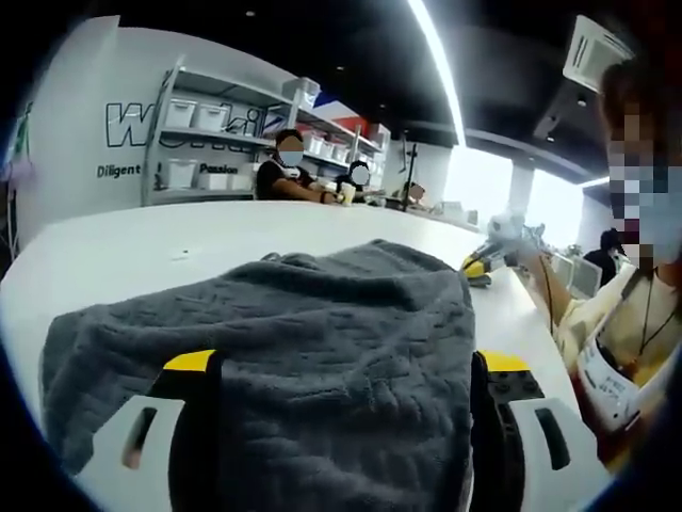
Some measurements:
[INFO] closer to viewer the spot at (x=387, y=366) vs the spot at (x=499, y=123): The spot at (x=387, y=366).
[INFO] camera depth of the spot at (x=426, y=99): 3.15 m.
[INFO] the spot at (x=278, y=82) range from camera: 2.45 m.
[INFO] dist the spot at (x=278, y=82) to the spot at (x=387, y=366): 3.59 m.
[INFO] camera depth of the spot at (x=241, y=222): 0.57 m.
